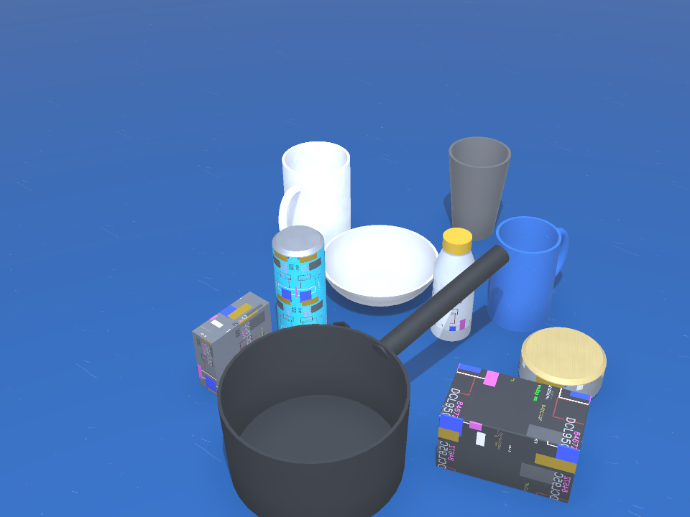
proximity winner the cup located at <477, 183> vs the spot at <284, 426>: spot at <284, 426>
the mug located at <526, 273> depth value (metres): 0.921
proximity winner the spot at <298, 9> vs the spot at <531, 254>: spot at <531, 254>
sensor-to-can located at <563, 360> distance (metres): 0.884
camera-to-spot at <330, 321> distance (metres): 0.989
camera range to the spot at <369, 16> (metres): 1.697
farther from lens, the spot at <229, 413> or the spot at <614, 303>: spot at <614, 303>
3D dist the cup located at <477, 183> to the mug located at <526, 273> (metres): 0.166
